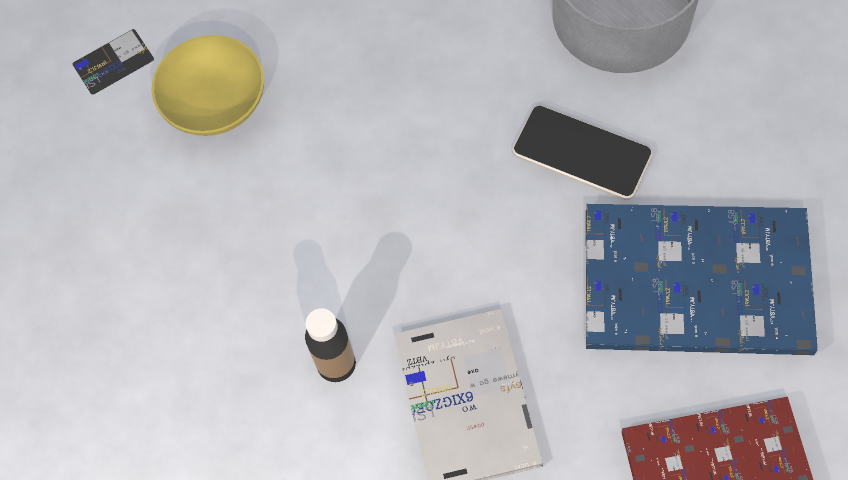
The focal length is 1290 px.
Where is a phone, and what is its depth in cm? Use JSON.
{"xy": [582, 152], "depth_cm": 145.6}
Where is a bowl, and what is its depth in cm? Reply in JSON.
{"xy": [208, 85], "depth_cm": 152.5}
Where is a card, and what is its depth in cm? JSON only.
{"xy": [113, 61], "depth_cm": 155.0}
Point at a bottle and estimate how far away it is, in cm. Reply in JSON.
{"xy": [329, 346], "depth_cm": 128.2}
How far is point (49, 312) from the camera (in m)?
1.42
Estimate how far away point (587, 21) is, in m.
1.43
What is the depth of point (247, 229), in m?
1.45
